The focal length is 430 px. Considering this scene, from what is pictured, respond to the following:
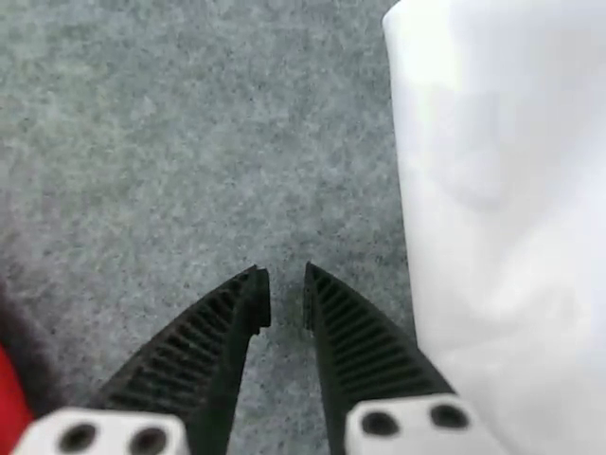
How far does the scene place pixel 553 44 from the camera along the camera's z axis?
0.410ft

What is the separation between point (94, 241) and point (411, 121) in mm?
103

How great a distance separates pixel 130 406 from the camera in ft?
0.267

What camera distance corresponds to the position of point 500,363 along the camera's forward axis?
0.119m

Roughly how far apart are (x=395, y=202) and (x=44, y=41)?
0.121 metres

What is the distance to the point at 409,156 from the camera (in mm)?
127

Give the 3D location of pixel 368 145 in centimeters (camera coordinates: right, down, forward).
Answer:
(2.3, -2.4, 13.7)

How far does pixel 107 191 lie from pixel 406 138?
0.304 ft

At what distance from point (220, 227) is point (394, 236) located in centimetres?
5.5

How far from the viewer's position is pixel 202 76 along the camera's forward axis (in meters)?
0.135

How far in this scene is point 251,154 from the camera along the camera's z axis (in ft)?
0.444

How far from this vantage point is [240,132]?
0.135 metres

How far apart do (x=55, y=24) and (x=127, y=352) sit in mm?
104

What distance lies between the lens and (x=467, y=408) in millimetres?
78

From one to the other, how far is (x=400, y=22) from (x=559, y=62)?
48 mm

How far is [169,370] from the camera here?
0.090 metres

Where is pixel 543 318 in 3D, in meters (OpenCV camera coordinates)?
(0.068, 0.027, 0.120)

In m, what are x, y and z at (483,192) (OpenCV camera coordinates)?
(0.053, -0.008, 0.122)
